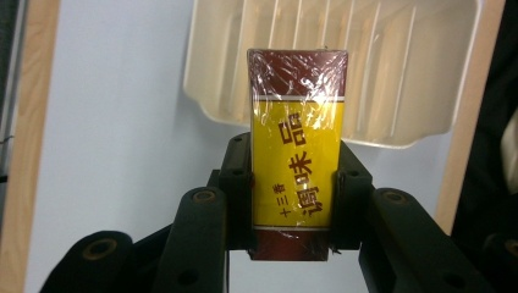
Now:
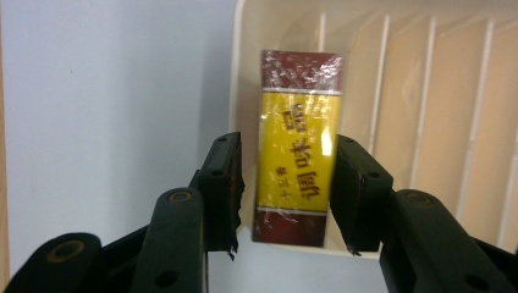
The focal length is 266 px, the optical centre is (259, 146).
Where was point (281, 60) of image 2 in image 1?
moved
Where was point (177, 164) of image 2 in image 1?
[165, 86]
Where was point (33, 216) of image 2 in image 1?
[63, 119]
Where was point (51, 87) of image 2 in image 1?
[88, 31]
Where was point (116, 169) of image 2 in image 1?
[124, 88]
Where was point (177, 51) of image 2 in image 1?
[172, 14]
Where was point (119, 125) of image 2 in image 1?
[129, 59]
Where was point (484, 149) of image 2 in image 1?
[355, 84]
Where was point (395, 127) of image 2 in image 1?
hidden
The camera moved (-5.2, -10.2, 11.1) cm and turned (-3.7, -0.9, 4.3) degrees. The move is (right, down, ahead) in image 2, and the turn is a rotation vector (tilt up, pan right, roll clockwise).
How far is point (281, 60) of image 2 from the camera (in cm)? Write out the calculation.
Match in image 1: it moved, so can't triangulate
Estimated depth: about 8.7 cm
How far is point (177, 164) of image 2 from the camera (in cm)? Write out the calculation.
Match in image 1: (165, 86)
Lens distortion: small
Without the rotation = (165, 86) rotated by (3.7, 0.9, -4.3) degrees = (163, 75)
Shift in y = 75 - 164 = -89 px
Pixels from centre = 75 - 146 = -71 px
Depth = (focal length * move down - pixels from centre * move ahead) / shift = (266 * (-10.2) - (-71) * 11.1) / (-89) = (-2713.2 - (-788.1)) / (-89) = -1925.1 / (-89) = 21.6 cm
